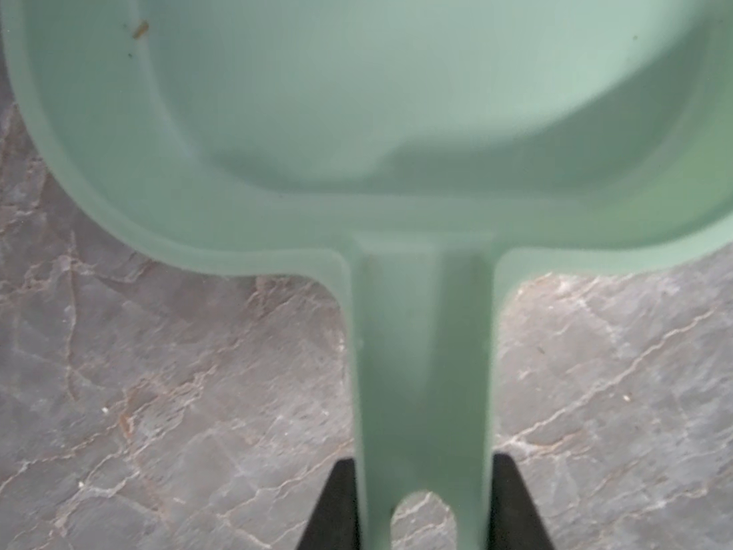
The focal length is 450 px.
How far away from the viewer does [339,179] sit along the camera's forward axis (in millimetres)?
105

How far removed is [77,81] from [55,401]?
110 millimetres

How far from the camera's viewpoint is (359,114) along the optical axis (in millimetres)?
101

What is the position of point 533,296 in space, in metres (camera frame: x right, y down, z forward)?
(0.048, 0.005, 0.126)

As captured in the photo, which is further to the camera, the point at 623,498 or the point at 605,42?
the point at 623,498

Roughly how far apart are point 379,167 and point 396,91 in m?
0.017

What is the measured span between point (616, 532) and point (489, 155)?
0.142 m

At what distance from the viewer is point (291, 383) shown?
0.147 meters

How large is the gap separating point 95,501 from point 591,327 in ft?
0.581

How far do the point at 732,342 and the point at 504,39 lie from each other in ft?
0.357

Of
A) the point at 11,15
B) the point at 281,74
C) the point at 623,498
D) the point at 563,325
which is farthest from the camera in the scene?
the point at 623,498

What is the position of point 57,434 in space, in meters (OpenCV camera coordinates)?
(-0.100, 0.048, 0.165)

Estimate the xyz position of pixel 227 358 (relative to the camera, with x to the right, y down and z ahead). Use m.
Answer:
(-0.041, 0.023, 0.145)

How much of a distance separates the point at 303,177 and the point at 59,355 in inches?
3.94

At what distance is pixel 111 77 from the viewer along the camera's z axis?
0.095 m

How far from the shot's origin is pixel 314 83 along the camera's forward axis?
0.331 ft

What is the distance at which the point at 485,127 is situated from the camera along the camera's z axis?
0.322 ft

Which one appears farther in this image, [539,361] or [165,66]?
[539,361]

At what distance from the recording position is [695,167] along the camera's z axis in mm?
82

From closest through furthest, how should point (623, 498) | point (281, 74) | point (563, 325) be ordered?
point (281, 74)
point (563, 325)
point (623, 498)

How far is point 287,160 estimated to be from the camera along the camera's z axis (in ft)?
0.348

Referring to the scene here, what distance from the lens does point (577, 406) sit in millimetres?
140

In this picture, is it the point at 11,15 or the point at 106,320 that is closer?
the point at 11,15
